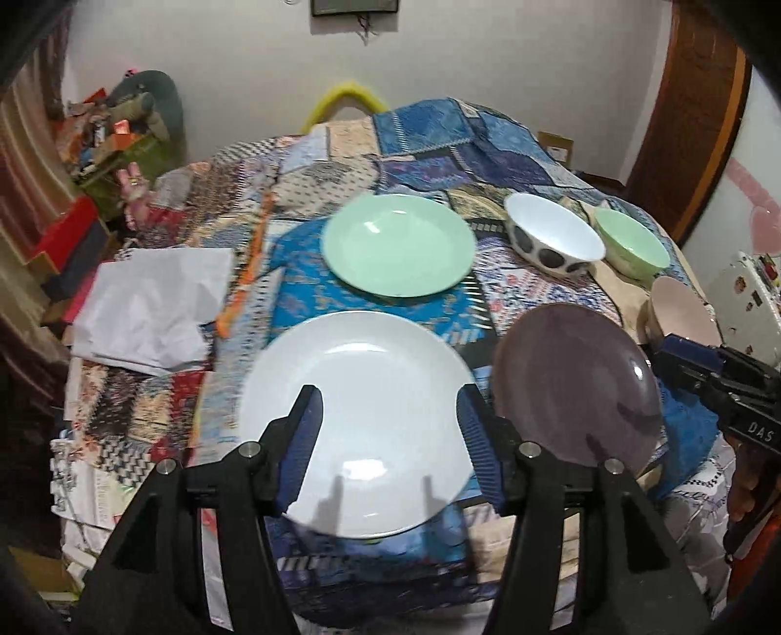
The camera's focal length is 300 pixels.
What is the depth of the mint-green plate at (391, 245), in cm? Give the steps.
True span: about 18.1 cm
Edge pixels: (321, 245), (475, 245)
Apparent span = 475 - 321 = 154 px
Distance = focal length * true span / apparent span = 300 * 18.1 / 154 = 35.3 cm
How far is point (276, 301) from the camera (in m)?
0.307
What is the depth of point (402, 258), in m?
0.340
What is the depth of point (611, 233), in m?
0.376
